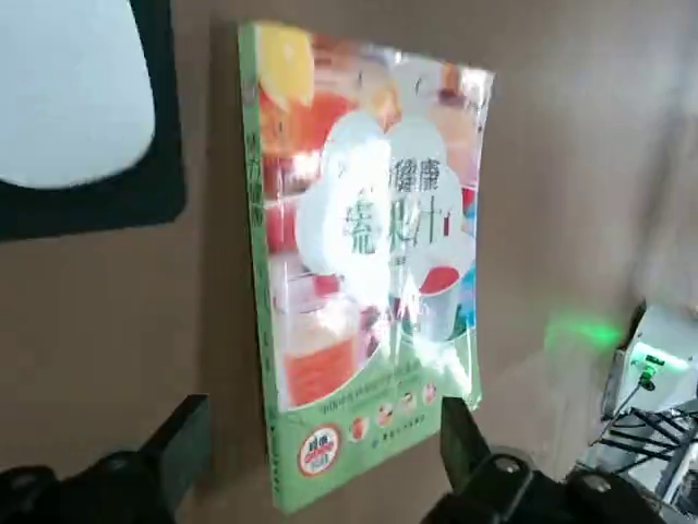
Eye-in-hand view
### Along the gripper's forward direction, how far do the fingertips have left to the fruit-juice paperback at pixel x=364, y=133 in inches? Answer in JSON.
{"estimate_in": 3.2}

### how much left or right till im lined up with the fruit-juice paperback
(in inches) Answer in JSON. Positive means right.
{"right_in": 0.6}

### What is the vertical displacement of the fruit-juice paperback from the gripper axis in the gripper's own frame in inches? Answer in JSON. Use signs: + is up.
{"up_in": 4.4}

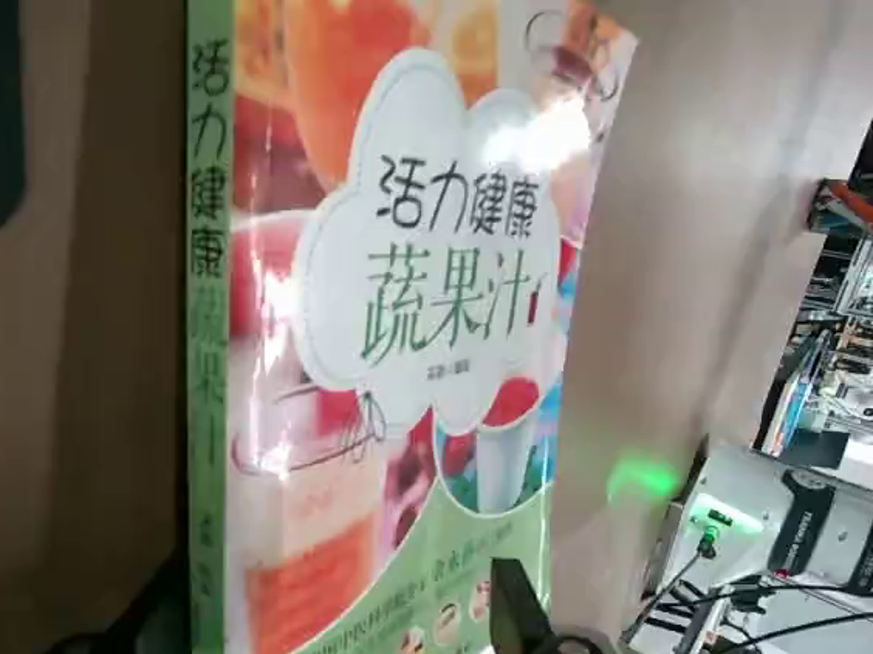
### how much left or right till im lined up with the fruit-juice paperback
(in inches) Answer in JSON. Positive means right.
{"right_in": 0.5}

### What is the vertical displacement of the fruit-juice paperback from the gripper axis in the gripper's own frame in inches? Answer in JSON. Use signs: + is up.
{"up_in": 4.2}

